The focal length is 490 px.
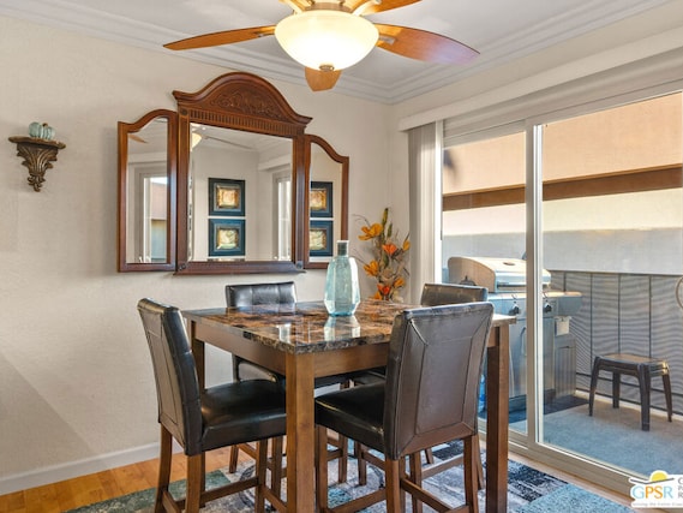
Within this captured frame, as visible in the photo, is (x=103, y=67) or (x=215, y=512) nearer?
(x=215, y=512)

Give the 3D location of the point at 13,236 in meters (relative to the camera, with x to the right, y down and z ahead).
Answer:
(-1.64, -0.10, 2.50)

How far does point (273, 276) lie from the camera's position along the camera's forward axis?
332 centimetres

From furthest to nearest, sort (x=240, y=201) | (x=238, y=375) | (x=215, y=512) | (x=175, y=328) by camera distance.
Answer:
(x=240, y=201)
(x=238, y=375)
(x=215, y=512)
(x=175, y=328)

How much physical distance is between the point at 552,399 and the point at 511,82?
1.89 m

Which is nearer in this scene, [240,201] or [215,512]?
[215,512]

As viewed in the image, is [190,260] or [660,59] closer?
[660,59]

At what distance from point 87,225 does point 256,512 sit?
172cm

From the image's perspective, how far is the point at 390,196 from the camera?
3.91 metres

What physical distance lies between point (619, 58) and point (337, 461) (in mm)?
2547

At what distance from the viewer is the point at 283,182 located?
3.31 metres

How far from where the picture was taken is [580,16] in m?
2.49

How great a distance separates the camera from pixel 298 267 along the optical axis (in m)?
3.38

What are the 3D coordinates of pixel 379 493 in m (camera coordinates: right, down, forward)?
(0.16, 0.95, 1.97)

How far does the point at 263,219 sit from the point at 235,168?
1.19ft

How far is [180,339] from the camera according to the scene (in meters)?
1.65

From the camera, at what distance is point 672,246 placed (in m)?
2.26

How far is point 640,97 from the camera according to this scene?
237cm

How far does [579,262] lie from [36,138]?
113 inches

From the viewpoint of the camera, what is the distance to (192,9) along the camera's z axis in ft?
8.41

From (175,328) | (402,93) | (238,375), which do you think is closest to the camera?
(175,328)

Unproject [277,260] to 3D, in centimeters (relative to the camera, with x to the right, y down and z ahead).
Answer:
(-42, 2, 329)

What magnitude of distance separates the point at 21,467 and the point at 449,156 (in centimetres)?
315
